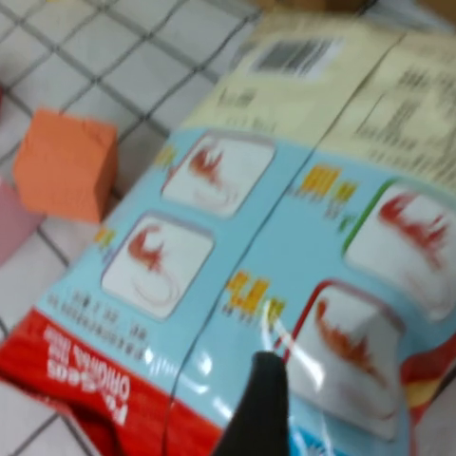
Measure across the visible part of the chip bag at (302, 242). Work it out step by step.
True size ≈ 12.3 cm
Endpoints: (170, 137), (450, 361)
Size in the image = √((450 - 170)² + (361 - 137)²) = 359 px
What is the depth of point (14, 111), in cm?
33.4
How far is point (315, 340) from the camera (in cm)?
14.6
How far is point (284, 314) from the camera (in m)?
0.15
